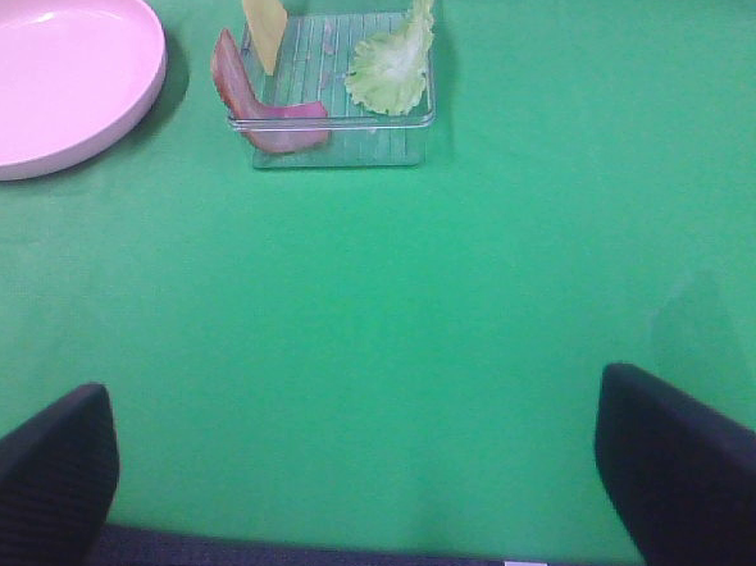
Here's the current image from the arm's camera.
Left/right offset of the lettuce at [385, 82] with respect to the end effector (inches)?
right 1.5
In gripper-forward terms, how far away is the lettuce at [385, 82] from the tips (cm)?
39.3
